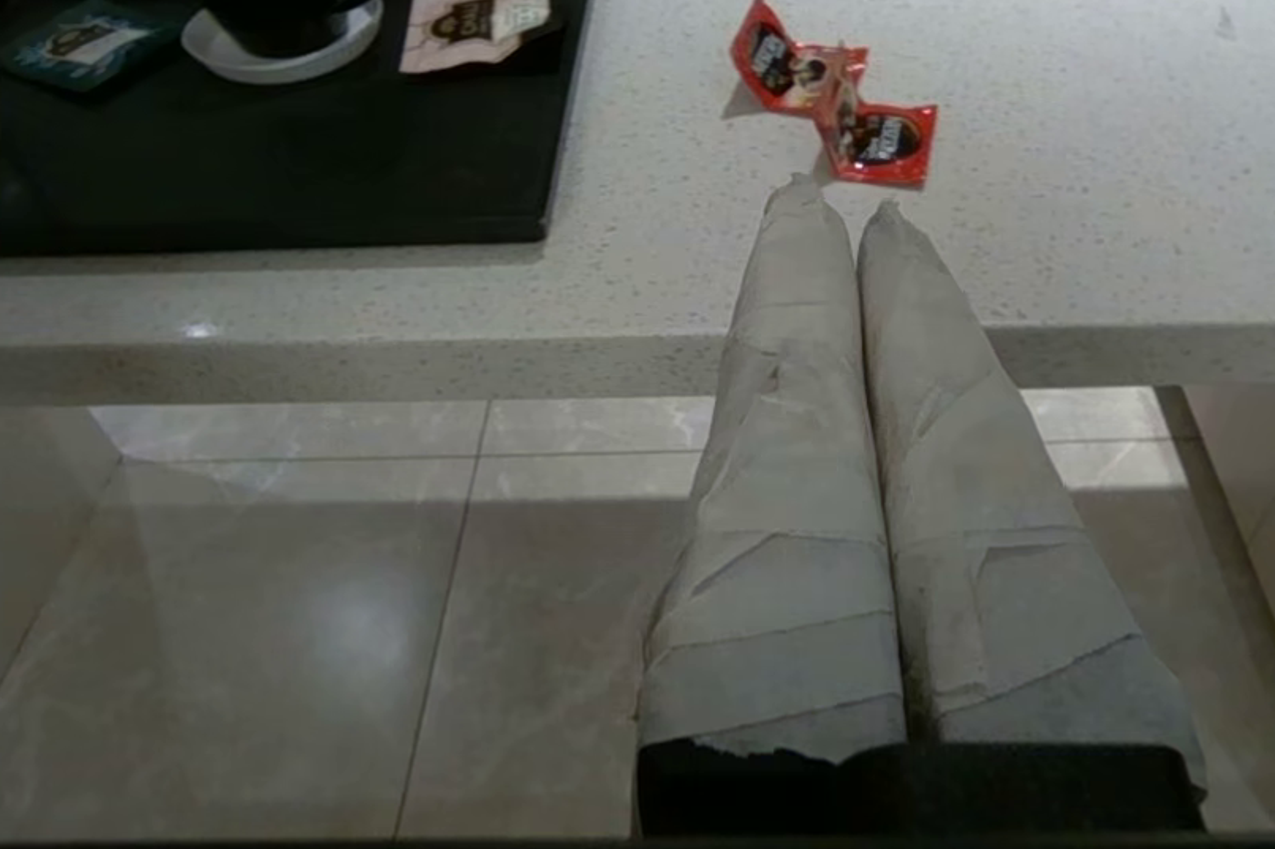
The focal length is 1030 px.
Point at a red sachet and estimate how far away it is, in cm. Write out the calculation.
Pixel: (877, 136)
Opposite edges: (816, 125), (930, 144)
Size in the image = sqrt((930 - 816)^2 + (144 - 125)^2) = 116 px
True size ≈ 5.5 cm
Distance from the camera = focal length * true size / size in the image = 1030 * 5.5 / 116 = 48.8 cm
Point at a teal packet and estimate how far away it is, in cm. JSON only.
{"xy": [97, 41], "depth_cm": 55.2}
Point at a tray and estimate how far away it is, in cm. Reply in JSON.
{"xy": [370, 157], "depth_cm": 48.7}
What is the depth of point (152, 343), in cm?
41.2
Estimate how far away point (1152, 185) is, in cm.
46.2
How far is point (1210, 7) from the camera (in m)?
0.573
